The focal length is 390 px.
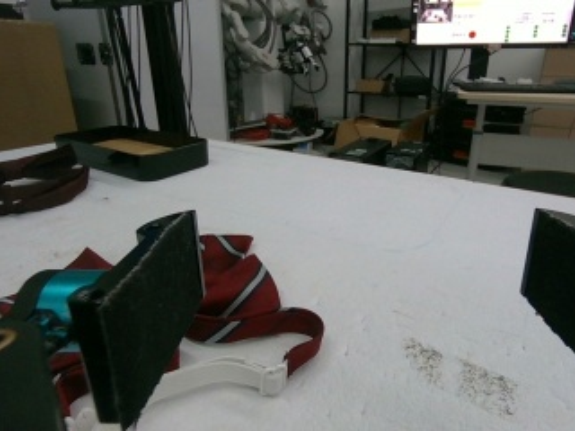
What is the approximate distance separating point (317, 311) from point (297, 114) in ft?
10.68

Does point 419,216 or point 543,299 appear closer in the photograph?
point 543,299

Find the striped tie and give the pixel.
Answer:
(238,297)

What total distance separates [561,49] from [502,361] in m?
2.44

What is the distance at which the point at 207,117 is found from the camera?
2.47 meters

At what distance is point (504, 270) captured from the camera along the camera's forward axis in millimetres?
247

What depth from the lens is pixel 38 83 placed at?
164.9 centimetres

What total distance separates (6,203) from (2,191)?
1.8 centimetres

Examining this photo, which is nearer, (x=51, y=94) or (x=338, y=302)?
(x=338, y=302)

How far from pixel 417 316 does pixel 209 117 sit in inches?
95.49

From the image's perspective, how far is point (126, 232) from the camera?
32.0cm

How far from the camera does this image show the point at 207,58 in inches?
93.34

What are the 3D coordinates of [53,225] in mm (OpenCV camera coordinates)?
(-191, 8, 336)

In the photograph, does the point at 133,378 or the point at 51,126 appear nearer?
the point at 133,378

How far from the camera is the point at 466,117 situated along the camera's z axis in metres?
2.54

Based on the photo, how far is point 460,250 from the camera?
273 millimetres

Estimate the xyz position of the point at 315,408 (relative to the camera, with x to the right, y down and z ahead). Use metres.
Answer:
(0.012, 0.079, 0.158)

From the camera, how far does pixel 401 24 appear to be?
2868 millimetres
